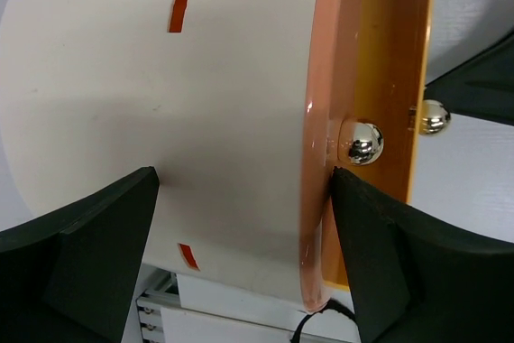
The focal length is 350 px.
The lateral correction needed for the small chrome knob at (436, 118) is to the right.
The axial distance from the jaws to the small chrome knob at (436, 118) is 6 cm.
